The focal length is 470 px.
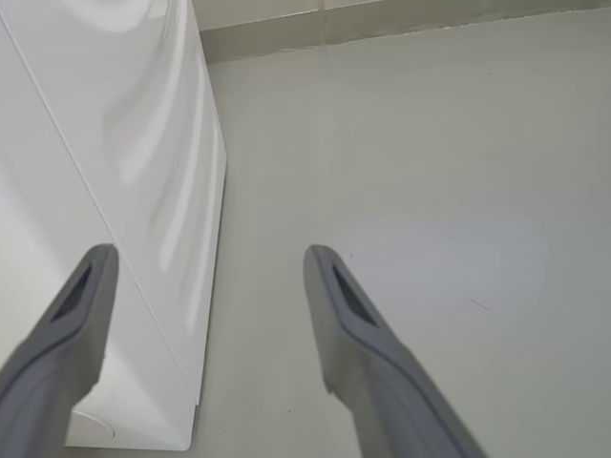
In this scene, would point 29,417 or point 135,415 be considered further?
point 135,415

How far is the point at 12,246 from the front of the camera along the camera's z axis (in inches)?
7.85

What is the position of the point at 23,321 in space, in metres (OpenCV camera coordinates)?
(-0.162, 0.056, 0.248)

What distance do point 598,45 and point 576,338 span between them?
0.55 metres

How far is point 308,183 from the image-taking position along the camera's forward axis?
2.158ft

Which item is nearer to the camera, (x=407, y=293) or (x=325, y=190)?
(x=407, y=293)

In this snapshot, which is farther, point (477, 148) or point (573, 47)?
point (573, 47)

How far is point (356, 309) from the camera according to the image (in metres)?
0.09

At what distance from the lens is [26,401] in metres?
0.06

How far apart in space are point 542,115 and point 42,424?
76.3 cm

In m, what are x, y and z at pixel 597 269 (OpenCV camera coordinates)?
(0.286, 0.038, 0.540)

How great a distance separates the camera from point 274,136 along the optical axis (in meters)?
0.73

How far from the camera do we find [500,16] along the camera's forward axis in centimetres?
90.5

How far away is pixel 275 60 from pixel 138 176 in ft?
2.10

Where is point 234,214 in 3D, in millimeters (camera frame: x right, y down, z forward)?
(-94, -18, 630)

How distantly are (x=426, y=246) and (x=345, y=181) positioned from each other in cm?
14.1

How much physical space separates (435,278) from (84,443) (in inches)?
15.28

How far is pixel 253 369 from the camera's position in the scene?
48.4 cm

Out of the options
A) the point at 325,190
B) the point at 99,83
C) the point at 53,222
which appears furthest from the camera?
the point at 325,190

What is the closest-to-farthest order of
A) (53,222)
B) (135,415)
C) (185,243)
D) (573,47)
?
(53,222), (135,415), (185,243), (573,47)

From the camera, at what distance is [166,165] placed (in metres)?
0.39

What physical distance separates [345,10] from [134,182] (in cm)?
70.3

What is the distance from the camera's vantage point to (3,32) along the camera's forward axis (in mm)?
166
